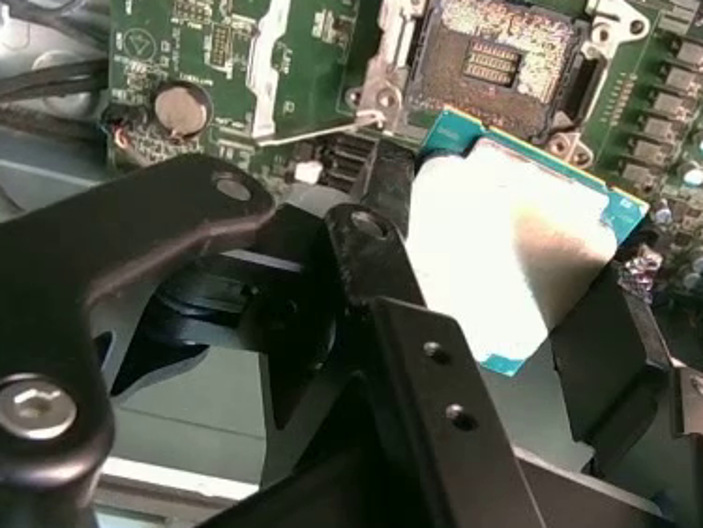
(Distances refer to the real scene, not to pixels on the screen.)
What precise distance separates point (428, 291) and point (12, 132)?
262mm

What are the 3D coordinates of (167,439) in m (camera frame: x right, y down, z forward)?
(-0.051, 0.050, 0.216)

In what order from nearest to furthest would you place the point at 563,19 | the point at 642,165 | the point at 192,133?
1. the point at 563,19
2. the point at 642,165
3. the point at 192,133

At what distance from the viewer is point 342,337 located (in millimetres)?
99

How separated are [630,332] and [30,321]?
95 millimetres

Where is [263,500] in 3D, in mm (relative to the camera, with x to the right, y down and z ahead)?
(-8, 23, 72)

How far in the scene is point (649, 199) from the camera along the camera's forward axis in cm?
30.2

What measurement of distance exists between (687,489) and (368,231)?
0.190ft

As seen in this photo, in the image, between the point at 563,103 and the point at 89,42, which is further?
the point at 89,42

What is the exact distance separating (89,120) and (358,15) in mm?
133

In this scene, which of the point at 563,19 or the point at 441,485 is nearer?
the point at 441,485

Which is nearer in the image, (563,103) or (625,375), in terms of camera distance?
(625,375)

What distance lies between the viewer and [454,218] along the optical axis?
13.7 centimetres

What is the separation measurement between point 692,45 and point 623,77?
1.08 inches

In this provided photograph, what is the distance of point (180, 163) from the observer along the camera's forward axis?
0.357 ft

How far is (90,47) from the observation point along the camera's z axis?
31.8 centimetres

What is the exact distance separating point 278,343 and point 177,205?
0.088ft

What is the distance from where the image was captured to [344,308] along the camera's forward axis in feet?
0.325

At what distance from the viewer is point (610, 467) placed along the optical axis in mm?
114

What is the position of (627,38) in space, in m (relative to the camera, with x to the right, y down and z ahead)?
(0.102, -0.084, 0.266)

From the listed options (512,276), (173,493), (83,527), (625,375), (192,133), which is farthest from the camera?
(192,133)

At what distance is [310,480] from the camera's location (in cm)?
7.6

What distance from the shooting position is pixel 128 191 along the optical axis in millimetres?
99
